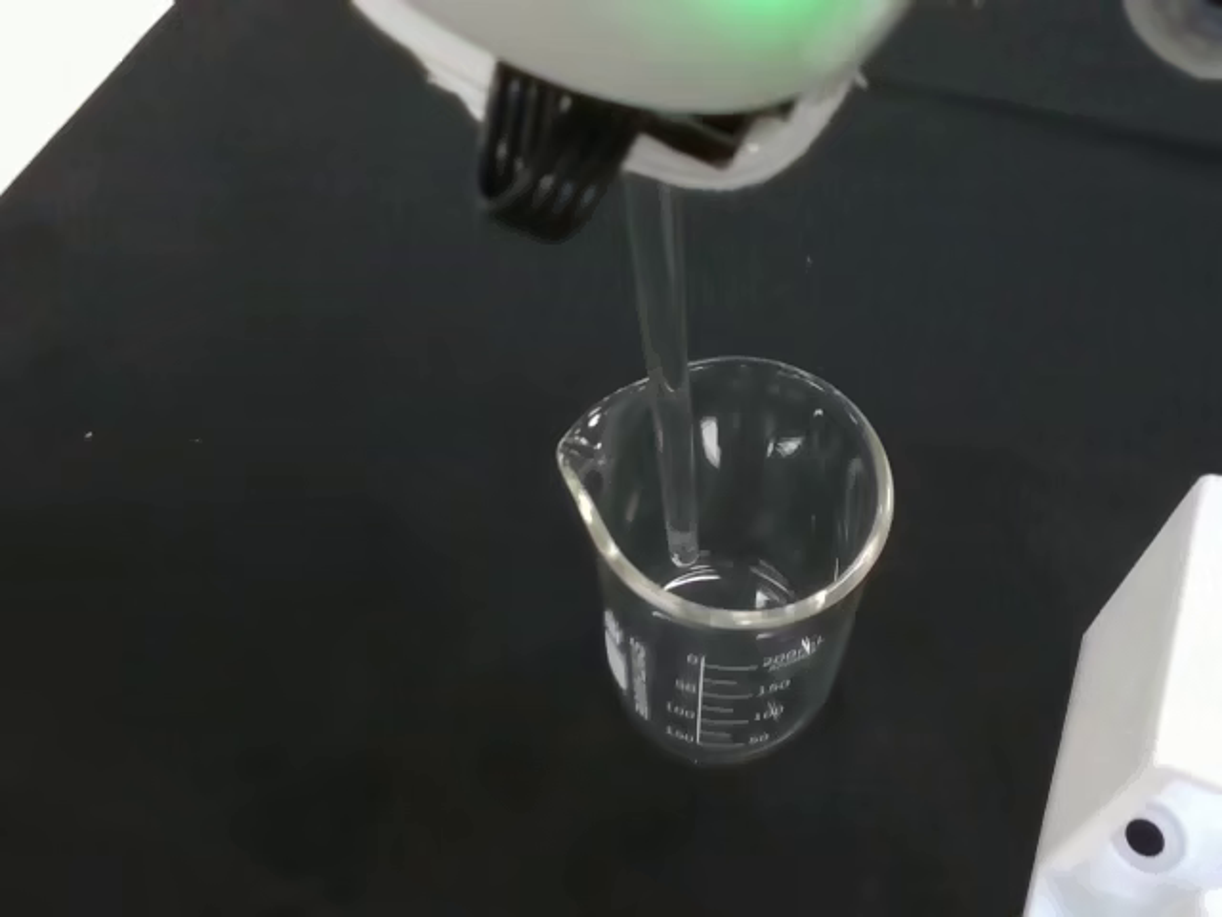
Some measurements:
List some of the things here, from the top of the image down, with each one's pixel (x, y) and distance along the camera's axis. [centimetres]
- white plastic box: [54, 54]; 49.4 cm
- glass beaker: [722, 658]; 25.5 cm

